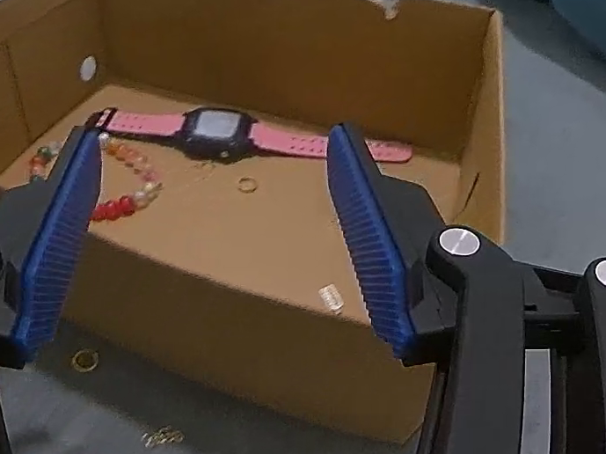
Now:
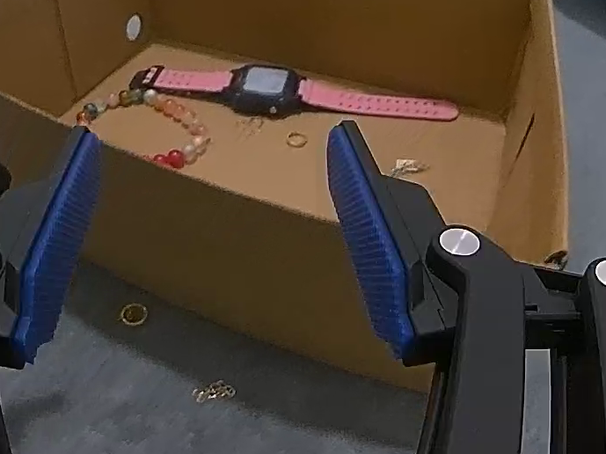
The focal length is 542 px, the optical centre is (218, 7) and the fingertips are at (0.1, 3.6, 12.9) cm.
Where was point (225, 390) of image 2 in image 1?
[174, 436]
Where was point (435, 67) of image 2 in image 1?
[388, 109]
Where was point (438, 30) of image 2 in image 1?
[389, 74]
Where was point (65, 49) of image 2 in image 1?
[18, 94]
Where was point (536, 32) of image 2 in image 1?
[487, 77]
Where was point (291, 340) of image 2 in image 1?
[235, 390]
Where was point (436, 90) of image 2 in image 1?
[389, 131]
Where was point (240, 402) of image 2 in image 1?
[188, 447]
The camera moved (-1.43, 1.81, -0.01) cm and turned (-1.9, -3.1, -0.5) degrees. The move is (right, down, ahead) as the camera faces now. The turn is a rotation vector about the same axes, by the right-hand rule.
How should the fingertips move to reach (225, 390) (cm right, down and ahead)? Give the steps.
In image 1: (174, 436)
Lens distortion: too large to triangulate
Depth by eye ≈ 19.0 cm
Right of the camera ≈ 0.3 cm
Down from the camera ≈ 16.5 cm
From the fingertips = (right, down, depth) - fingertips = (0.3, 16.5, 19.0) - (0.1, 3.6, 12.9) = (0.2, 12.9, 6.1) cm
Between the fingers? no
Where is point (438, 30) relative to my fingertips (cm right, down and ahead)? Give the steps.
In image 1: (389, 74)
Lens distortion: noticeable, but triangulation still works here
Without the rotation = (389, 74) rotated by (1.9, 3.1, 0.5) degrees = (421, 59)
Parallax in y = 59 - 30 = 29 px
Pixels from centre = 59 - 7 = 52 px
Depth = (focal length · move down - pixels from centre · move ahead) / parallax = (542 · 1.81 - 52 · (-0.01)) / 29 = (981.02 - (-0.52)) / 29 = 981.54 / 29 = 33.8 cm
Right of the camera ≈ 14.6 cm
Down from the camera ≈ 1.5 cm
From the fingertips = (right, down, depth) - fingertips = (14.6, 1.5, 33.8) - (0.1, 3.6, 12.9) = (14.5, -2.1, 20.9) cm
Between the fingers? no
